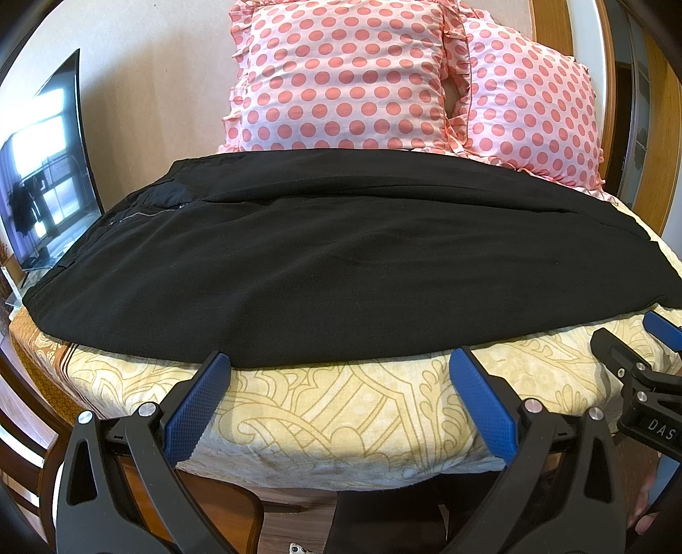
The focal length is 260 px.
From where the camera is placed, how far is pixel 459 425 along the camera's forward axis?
89 millimetres

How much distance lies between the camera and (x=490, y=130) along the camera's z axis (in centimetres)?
39.5

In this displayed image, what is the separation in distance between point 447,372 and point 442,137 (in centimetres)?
46.0

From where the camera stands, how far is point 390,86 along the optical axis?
0.381 metres

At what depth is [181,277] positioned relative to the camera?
15.6cm

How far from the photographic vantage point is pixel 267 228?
208 millimetres

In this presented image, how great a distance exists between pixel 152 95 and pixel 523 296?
2.888 feet

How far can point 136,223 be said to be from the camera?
9.25 inches

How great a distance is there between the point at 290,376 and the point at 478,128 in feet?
1.780

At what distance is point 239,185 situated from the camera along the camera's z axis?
0.272 meters

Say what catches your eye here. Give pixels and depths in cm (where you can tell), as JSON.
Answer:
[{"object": "cream patterned sheet", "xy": [341, 409], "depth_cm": 9.9}, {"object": "TV screen", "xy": [39, 171]}]

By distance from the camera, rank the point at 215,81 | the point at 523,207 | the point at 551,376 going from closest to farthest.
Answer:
1. the point at 551,376
2. the point at 523,207
3. the point at 215,81

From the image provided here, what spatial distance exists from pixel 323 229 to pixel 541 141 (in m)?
0.494

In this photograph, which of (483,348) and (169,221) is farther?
(169,221)

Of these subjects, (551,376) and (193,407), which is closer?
(193,407)

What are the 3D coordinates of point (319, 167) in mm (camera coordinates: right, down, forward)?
(-25, -133, 296)

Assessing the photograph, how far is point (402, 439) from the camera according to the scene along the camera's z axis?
0.087 meters

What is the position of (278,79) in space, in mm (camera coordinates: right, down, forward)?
(-117, -375, 382)
